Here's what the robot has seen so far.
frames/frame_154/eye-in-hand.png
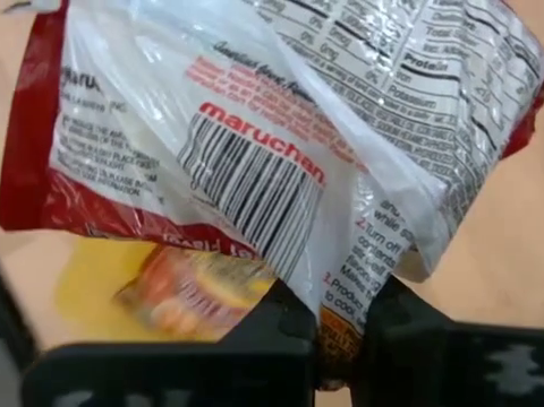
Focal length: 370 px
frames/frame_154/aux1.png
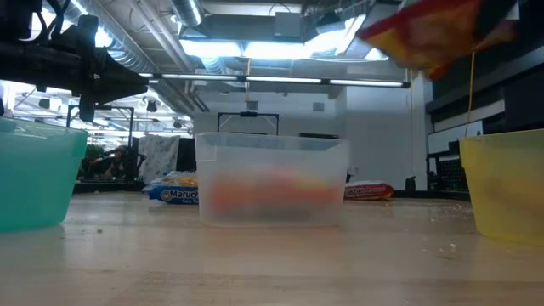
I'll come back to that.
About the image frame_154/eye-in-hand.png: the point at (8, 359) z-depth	34 centimeters
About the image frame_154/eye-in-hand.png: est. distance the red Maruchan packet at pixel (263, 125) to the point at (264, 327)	4 centimeters
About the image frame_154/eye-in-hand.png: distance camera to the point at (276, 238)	7 centimeters
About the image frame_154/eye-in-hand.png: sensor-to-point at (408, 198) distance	7 centimeters
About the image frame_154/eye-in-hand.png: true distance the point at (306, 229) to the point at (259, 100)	3 centimeters
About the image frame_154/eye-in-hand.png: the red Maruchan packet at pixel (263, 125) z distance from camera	7 centimeters
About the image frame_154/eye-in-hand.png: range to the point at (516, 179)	28 centimeters
